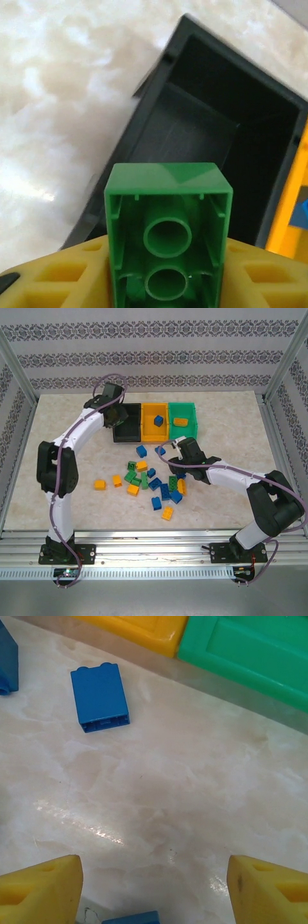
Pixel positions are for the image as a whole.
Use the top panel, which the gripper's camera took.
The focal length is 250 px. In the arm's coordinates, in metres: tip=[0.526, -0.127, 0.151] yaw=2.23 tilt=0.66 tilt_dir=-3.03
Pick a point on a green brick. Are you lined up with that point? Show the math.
Green brick: at (167, 218)
Where the gripper would land, going straight down: (165, 248)
Gap right in the image ≈ -0.008 m
Gap up in the image ≈ 0.015 m
Image right, in the arm's axes = (cos(yaw), sin(yaw)) = (cos(2.23), sin(2.23)) = (-0.612, 0.790)
Image up, in the arm's axes = (-sin(yaw), cos(yaw)) = (-0.790, -0.612)
Move = gap right · image right + gap up · image up = -0.008 · (-0.612, 0.790) + 0.015 · (-0.790, -0.612) = (-0.007, -0.015) m
New position = tip + move = (0.526, -0.127) + (-0.007, -0.015) = (0.519, -0.142) m
Distance to move = √((-0.007)² + (-0.015)²) = 0.017 m
Lined up (within 0.02 m)? 0.017 < 0.02, so yes
